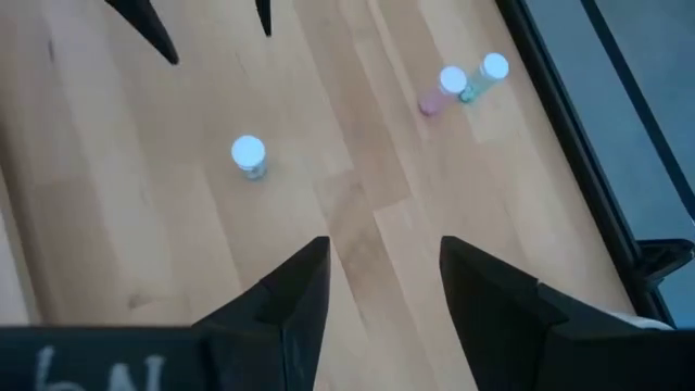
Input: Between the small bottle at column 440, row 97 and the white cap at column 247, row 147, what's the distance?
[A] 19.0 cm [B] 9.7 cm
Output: A
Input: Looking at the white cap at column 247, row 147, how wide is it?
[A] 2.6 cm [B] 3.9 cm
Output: A
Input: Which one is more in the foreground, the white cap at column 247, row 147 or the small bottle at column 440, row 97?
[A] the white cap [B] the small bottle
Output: A
